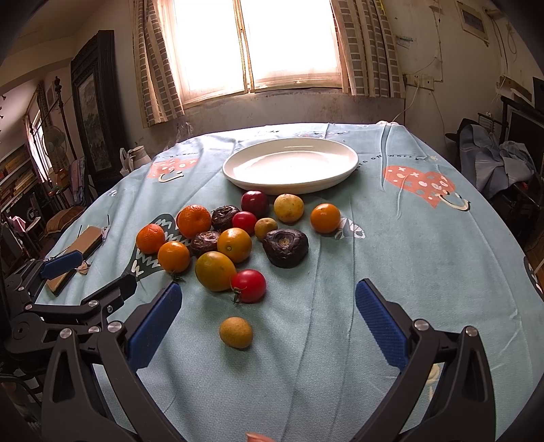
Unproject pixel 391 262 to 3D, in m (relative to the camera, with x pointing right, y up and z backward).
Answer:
(0.125, -0.042, -0.186)

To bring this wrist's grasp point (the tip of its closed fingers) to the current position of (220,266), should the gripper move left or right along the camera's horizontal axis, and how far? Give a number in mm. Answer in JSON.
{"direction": "left", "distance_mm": 47}

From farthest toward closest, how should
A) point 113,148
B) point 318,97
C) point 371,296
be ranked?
point 113,148 > point 318,97 > point 371,296

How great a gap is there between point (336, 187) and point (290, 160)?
15.1cm

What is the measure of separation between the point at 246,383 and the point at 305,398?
45mm

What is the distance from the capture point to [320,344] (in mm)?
138

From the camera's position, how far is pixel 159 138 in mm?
1366

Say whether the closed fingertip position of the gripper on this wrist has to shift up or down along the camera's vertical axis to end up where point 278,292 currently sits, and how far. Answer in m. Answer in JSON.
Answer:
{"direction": "down", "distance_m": 0.030}

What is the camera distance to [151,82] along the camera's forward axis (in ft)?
3.061

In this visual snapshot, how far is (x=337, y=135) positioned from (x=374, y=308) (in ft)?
1.740

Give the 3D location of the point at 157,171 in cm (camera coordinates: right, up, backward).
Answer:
(-30.4, 13.8, -50.0)

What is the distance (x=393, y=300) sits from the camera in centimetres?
15.3

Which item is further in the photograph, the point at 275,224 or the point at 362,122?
the point at 362,122

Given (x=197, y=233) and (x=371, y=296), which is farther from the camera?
(x=197, y=233)

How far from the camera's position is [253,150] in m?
0.467

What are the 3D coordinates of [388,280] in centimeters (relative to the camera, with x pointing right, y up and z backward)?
(11.3, -5.6, -17.0)

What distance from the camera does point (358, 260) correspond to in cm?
19.9

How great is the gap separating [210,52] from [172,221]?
4.331 ft

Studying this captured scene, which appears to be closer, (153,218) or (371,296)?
(371,296)

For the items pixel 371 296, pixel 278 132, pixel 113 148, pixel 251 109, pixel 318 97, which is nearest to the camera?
pixel 371 296

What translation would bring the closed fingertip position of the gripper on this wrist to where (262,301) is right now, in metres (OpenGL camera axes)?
(-0.007, -0.036, -0.053)

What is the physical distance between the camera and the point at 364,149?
1.404ft

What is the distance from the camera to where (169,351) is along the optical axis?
144 mm

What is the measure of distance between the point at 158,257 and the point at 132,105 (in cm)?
171.7

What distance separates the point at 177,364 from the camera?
0.134 meters

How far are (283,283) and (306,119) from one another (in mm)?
1155

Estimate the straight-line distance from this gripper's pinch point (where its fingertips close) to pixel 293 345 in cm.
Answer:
6.3
